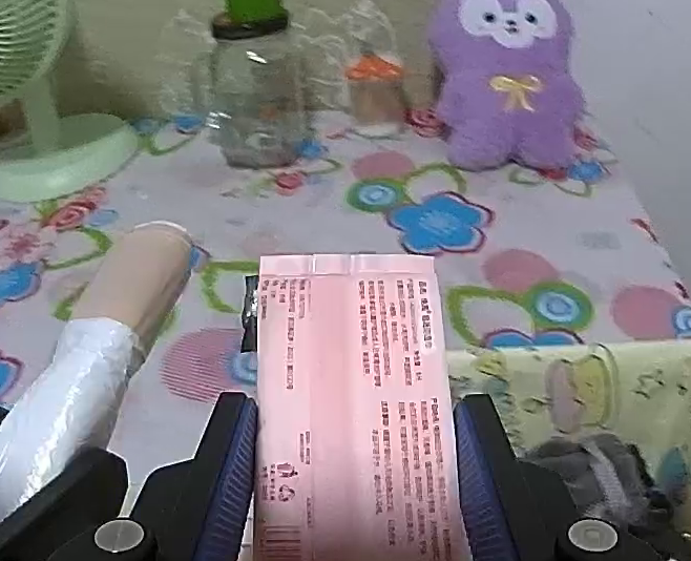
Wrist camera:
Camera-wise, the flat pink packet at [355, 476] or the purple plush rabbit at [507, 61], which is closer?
flat pink packet
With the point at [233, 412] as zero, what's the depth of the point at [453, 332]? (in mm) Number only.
290
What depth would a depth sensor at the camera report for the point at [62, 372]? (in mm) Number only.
133
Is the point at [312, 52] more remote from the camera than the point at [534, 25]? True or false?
True.
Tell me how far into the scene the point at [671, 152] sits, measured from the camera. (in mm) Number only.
697
